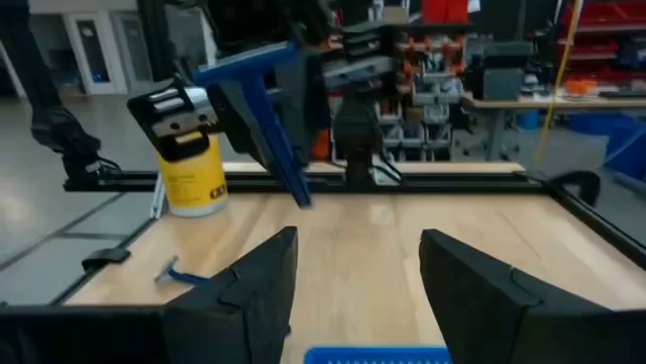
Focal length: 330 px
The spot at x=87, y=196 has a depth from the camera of 278 centimeters.
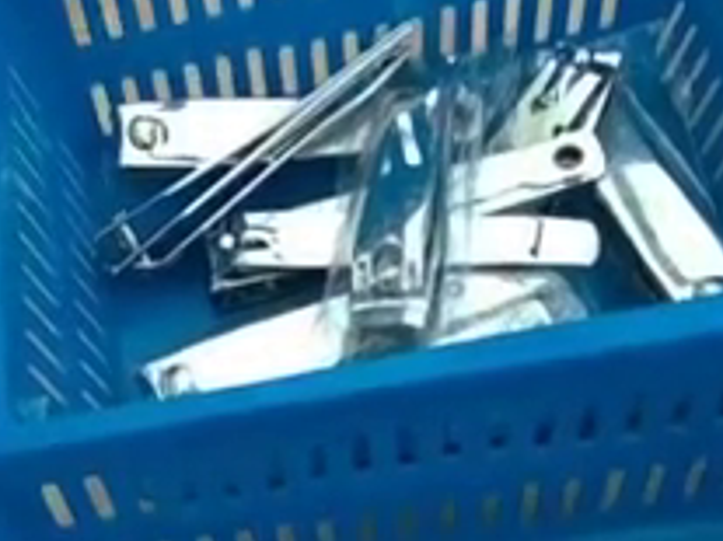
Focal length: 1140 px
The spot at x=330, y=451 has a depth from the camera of 17 centimeters.
